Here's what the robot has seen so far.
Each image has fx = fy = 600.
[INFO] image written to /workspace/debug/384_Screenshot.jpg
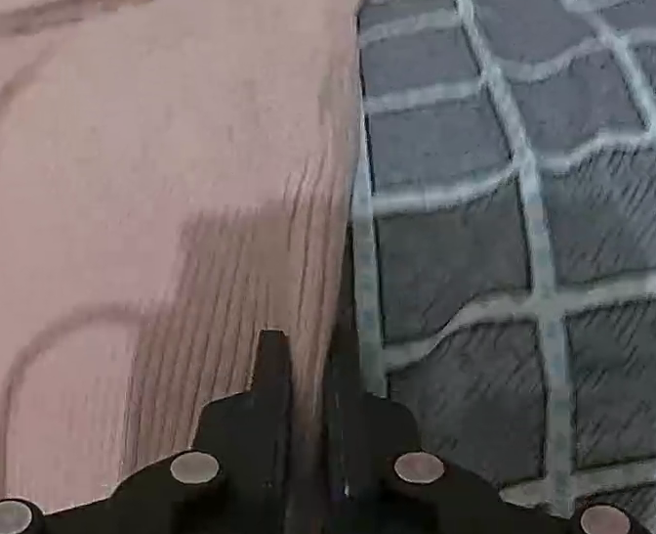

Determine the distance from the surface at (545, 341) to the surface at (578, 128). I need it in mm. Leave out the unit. 57
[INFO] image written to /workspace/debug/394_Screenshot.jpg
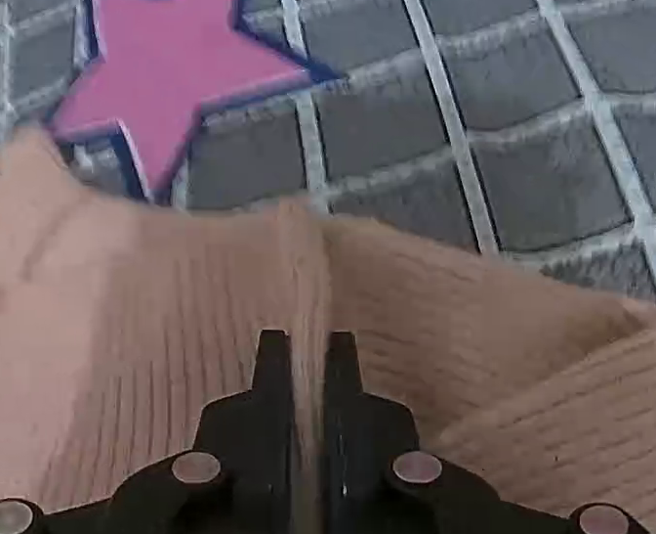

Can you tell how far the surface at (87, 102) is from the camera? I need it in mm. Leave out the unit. 210
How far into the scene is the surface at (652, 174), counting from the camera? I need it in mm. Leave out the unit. 140
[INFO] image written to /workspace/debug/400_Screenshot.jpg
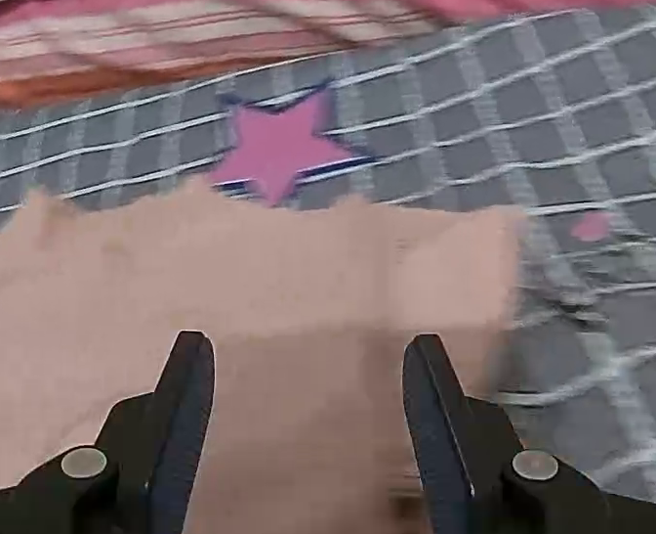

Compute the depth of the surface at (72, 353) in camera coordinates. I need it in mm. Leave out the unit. 237
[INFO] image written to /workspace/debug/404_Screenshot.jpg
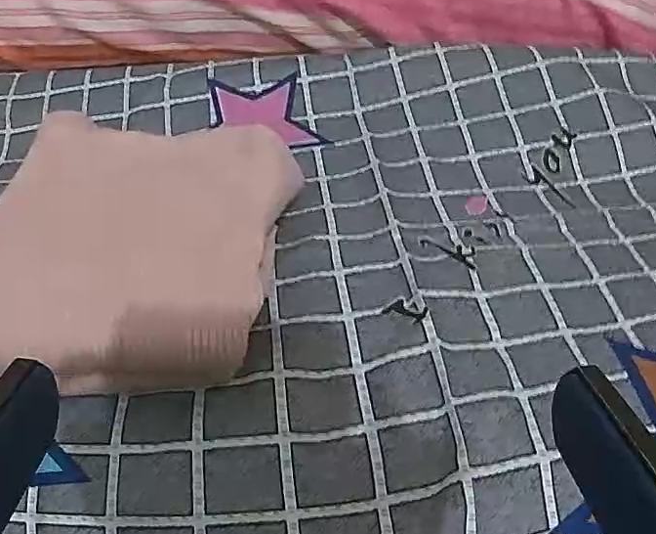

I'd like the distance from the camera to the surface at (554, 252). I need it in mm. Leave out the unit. 388
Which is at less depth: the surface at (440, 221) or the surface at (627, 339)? surface at (627, 339)
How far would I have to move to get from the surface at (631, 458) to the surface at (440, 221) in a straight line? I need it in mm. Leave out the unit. 343
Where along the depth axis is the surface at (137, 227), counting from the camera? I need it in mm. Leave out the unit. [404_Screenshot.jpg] 348
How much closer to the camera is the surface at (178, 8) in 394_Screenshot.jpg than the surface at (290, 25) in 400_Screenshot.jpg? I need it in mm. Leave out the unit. 215
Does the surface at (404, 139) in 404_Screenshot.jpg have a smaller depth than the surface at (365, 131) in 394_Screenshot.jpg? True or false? false
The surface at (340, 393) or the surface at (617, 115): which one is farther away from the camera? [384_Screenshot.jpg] surface at (617, 115)
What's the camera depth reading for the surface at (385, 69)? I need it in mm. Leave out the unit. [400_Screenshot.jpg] 389
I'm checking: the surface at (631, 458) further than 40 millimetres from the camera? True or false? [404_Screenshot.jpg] true
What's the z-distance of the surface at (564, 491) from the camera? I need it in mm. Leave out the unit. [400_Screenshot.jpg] 75
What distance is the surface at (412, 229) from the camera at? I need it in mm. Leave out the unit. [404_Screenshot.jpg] 410
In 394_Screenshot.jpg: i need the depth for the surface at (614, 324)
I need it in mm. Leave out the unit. 119
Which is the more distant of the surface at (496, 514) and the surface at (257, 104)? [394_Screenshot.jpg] surface at (257, 104)
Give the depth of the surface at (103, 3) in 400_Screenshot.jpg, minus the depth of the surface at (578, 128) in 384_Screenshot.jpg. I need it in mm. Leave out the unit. 300
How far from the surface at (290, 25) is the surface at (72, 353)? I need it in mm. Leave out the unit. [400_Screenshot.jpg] 298
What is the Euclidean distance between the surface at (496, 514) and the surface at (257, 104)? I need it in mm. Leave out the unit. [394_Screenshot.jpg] 150
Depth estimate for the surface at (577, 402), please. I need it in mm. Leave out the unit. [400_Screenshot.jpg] 181
